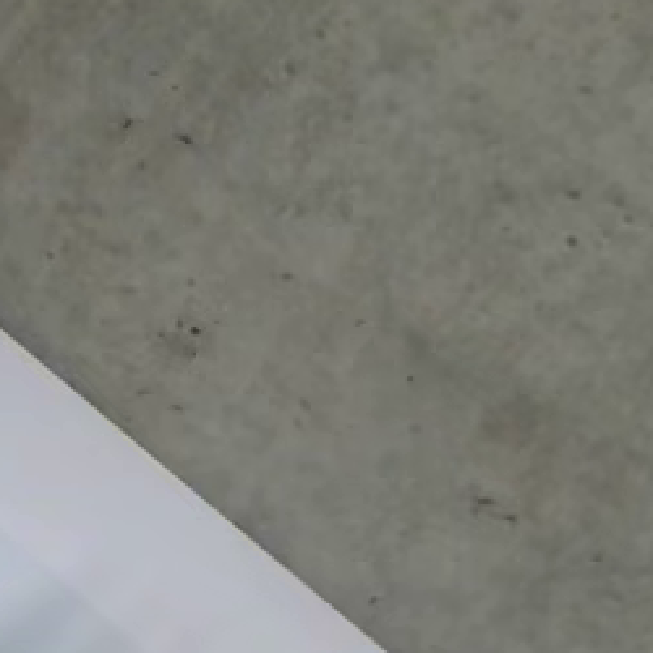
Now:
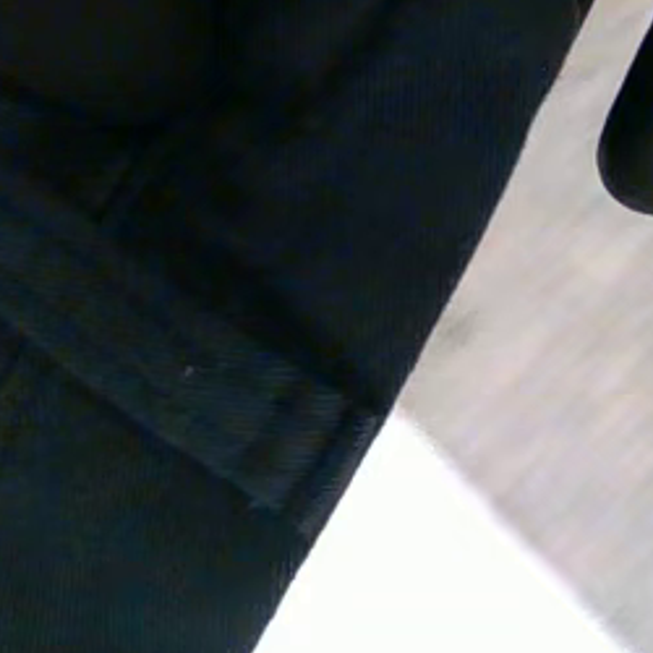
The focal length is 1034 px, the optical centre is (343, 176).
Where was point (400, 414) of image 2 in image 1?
[146, 429]
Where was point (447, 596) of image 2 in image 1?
[193, 595]
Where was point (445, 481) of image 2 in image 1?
[196, 491]
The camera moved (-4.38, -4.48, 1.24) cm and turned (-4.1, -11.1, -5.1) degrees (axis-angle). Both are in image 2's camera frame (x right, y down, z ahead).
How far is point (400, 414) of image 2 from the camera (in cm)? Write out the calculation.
Match in image 1: (146, 429)
Lens distortion: small
With the camera's turn undone = (146, 429) rotated by (4.1, 11.1, 5.1) degrees = (332, 339)
Disparity in y = 339 − 414 = -75 px
Pixels from centre = 339 − 176 = 163 px
Depth = (focal length × move down − pixels from centre × move ahead) / disparity = (1034 × (-4.48) − 163 × 1.24) / (-75) = (-4632.32 − 202.12) / (-75) = -4834.44 / (-75) = 64.5 cm
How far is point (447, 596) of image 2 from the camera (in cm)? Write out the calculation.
Match in image 1: (193, 595)
Lens distortion: small
With the camera's turn undone = (193, 595) rotated by (4.1, 11.1, 5.1) degrees = (363, 501)
Disparity in y = 501 − 596 = -95 px
Pixels from centre = 501 − 176 = 325 px
Depth = (focal length × move down − pixels from centre × move ahead) / disparity = (1034 × (-4.48) − 325 × 1.24) / (-95) = (-4632.32 − 403) / (-95) = -5035.32 / (-95) = 53.0 cm
